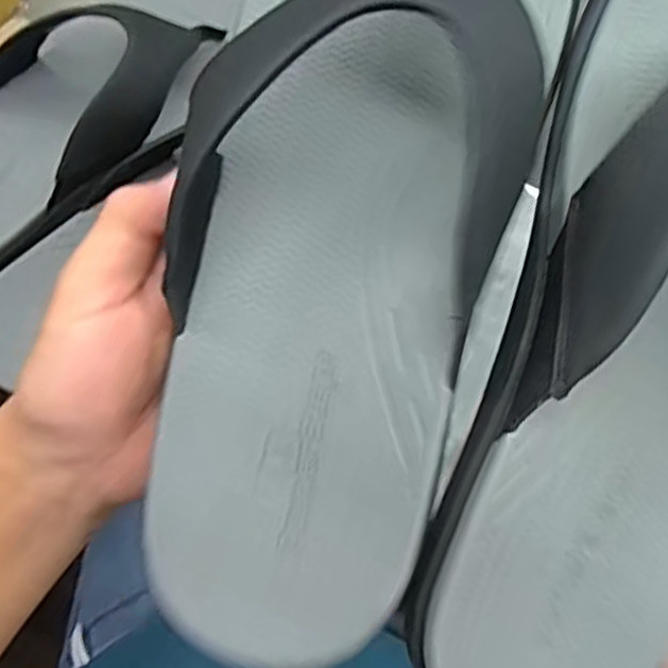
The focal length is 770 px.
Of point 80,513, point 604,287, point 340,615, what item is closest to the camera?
point 604,287

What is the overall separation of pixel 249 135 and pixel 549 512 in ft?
0.486

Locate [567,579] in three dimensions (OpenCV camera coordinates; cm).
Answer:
(7.2, 7.5, 23.8)

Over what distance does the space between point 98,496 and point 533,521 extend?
0.482 feet

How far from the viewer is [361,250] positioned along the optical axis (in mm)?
232

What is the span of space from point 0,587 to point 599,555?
0.202 m

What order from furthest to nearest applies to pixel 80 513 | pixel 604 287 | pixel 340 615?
pixel 80 513 > pixel 340 615 > pixel 604 287

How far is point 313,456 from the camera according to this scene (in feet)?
0.769

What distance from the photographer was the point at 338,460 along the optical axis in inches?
9.16

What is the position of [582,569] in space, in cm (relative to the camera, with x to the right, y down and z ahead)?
(7.7, 7.2, 23.8)

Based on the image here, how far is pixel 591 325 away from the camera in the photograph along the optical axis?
0.193 meters

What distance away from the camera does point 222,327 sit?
0.237 metres

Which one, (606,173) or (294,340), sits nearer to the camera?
(606,173)

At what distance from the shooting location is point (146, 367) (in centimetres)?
24.9

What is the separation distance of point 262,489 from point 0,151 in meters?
0.313

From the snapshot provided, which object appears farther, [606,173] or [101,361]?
[101,361]

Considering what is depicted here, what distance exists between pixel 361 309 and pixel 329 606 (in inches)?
3.39

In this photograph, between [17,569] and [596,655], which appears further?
[17,569]

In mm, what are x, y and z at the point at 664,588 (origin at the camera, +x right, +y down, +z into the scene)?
(104, 80, 243)

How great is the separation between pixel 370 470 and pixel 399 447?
0.012 m

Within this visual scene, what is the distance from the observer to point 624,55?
0.759 feet

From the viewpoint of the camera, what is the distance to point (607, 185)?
19.8cm

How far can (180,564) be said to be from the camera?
9.20 inches
